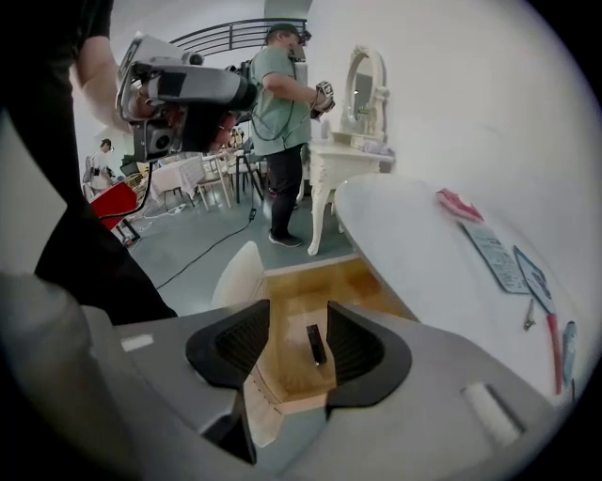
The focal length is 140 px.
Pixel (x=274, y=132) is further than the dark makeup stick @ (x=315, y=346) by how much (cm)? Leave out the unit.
48.8
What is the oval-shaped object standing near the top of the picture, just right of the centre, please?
A mirror in a white frame
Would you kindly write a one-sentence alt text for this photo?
A gripper reaches towards a small dark object in an open drawer while people holding devices stand in a bright room.
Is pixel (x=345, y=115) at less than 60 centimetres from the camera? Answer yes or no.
No.
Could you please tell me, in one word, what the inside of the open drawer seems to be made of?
Wood
